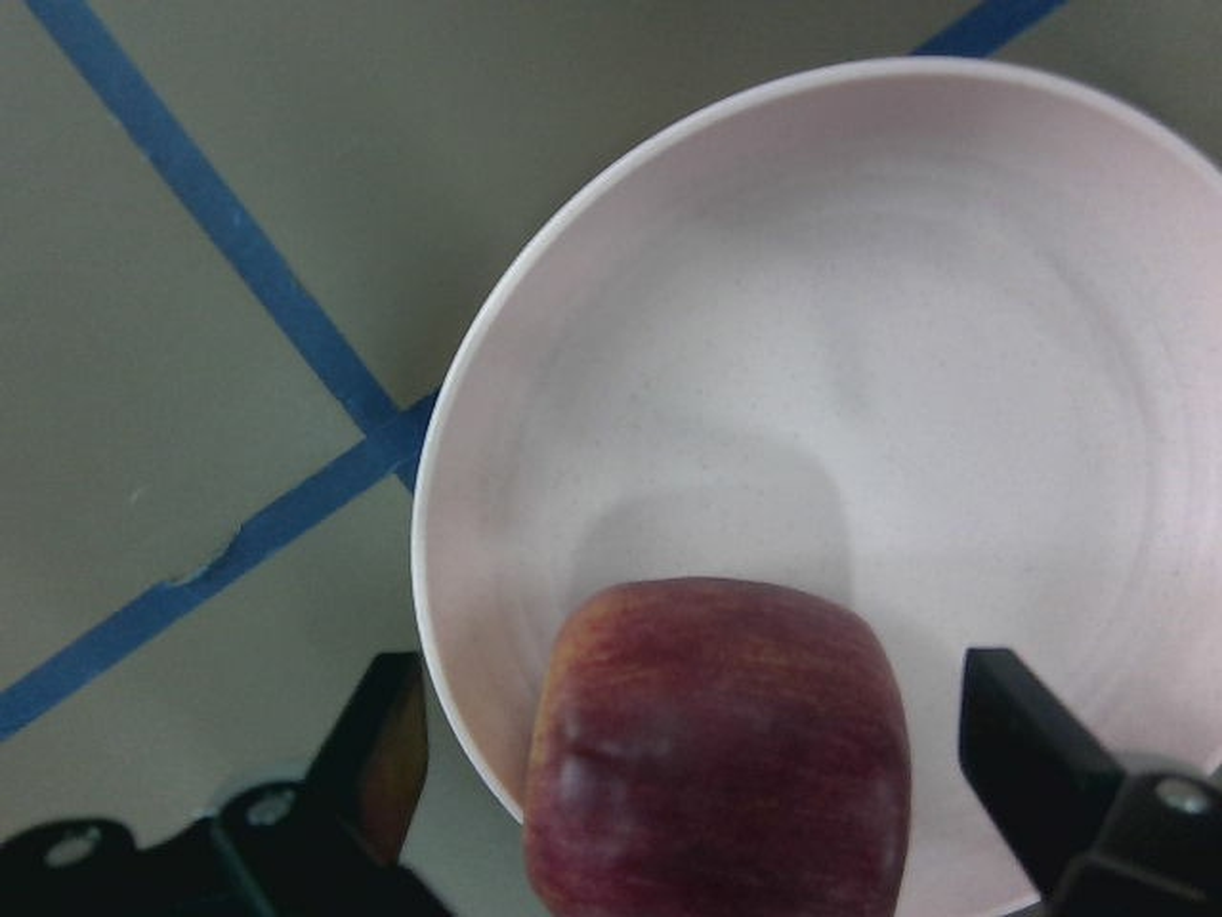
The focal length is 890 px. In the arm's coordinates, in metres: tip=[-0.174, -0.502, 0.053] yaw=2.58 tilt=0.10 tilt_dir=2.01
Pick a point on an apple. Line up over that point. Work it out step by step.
Apple: at (718, 768)
Going straight down, the gripper lands at: (691, 671)
Offset right in the image ≈ 0.003 m
Offset up in the image ≈ -0.008 m
Image right, in the arm's axes = (cos(yaw), sin(yaw)) = (cos(2.58), sin(2.58)) = (-0.846, 0.533)
Image up, in the arm's axes = (-sin(yaw), cos(yaw)) = (-0.533, -0.846)
Move = offset right × image right + offset up × image up = 0.003 × (-0.846, 0.533) + (-0.008) × (-0.533, -0.846) = (0.002, 0.008) m
Target = tip + move = (-0.174, -0.502) + (0.002, 0.008) = (-0.172, -0.494) m
Distance to move = √(0.002² + 0.008²) = 0.008 m
Already lined up (within 0.02 m)? 0.008 < 0.02, so yes
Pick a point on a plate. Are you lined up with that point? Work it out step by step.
Plate: at (867, 344)
Going straight down, the gripper lands at: (691, 671)
Offset right in the image ≈ 0.046 m
Offset up in the image ≈ 0.050 m
Image right, in the arm's axes = (cos(yaw), sin(yaw)) = (cos(2.58), sin(2.58)) = (-0.846, 0.533)
Image up, in the arm's axes = (-sin(yaw), cos(yaw)) = (-0.533, -0.846)
Move = offset right × image right + offset up × image up = 0.046 × (-0.846, 0.533) + 0.050 × (-0.533, -0.846) = (-0.066, -0.018) m
Target = tip + move = (-0.174, -0.502) + (-0.066, -0.018) = (-0.240, -0.520) m
Distance to move = √((-0.066)² + (-0.018)²) = 0.068 m
Lined up (within 0.02 m)? 0.068 ≥ 0.02, so no
